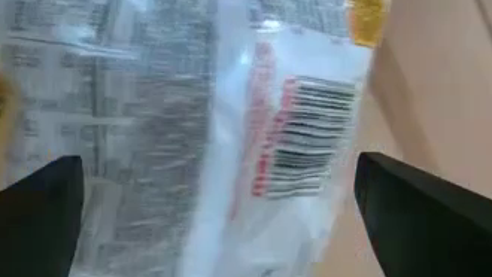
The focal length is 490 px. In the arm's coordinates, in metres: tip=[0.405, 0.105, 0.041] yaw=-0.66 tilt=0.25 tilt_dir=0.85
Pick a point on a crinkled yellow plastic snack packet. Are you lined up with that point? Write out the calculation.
Crinkled yellow plastic snack packet: pixel (182, 3)
Where the gripper would land: (232, 181)
Offset right in the picture ≈ -0.011 m
Offset up in the picture ≈ 0.039 m
Picture right, in the arm's axes = (cos(yaw), sin(yaw)) = (cos(-0.66), sin(-0.66)) = (0.790, -0.613)
Picture up, in the arm's axes = (-sin(yaw), cos(yaw)) = (0.613, 0.790)
Move = offset right × picture right + offset up × picture up = -0.011 × (0.790, -0.613) + 0.039 × (0.613, 0.790) = (0.015, 0.038) m
Target = tip + move = (0.405, 0.105) + (0.015, 0.038) = (0.420, 0.143) m
Length of the move = √(0.015² + 0.038²) = 0.041 m
Lined up (within 0.02 m)? 0.041 ≥ 0.02, so no
